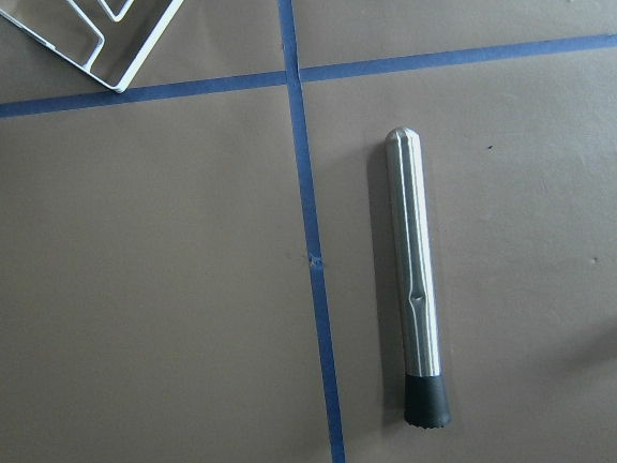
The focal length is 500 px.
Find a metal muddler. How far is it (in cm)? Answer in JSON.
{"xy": [427, 412], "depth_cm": 34.6}
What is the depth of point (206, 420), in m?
0.361
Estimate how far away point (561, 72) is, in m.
0.361
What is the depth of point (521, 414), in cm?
36.9
